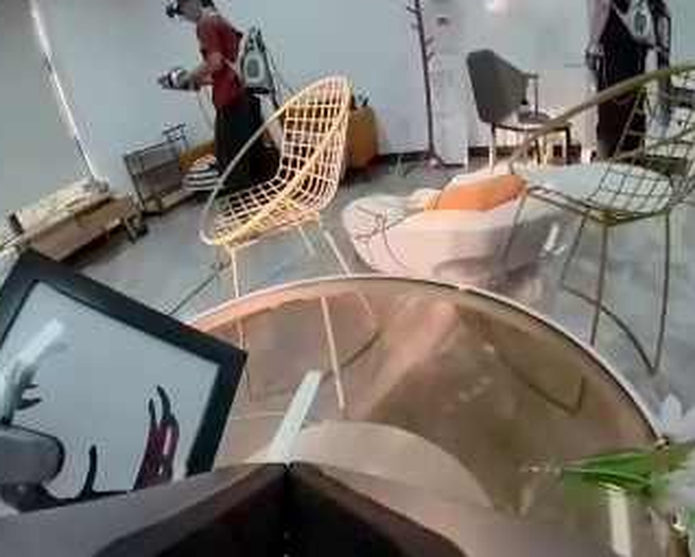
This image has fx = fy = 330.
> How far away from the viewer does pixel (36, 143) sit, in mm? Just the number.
1968
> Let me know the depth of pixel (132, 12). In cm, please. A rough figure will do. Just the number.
255
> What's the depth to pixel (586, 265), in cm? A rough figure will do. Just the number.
117
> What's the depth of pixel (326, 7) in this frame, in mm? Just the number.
2406
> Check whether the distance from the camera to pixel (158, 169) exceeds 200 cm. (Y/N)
Y
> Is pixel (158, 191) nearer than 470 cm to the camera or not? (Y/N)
Y
